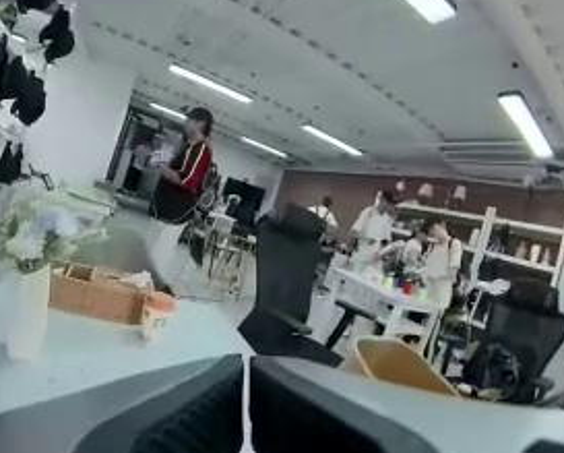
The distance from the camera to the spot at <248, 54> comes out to 3.58 m.
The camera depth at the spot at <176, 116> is 4.87 m.
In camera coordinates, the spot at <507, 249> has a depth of 3.58 m.
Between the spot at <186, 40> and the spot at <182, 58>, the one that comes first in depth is the spot at <186, 40>.
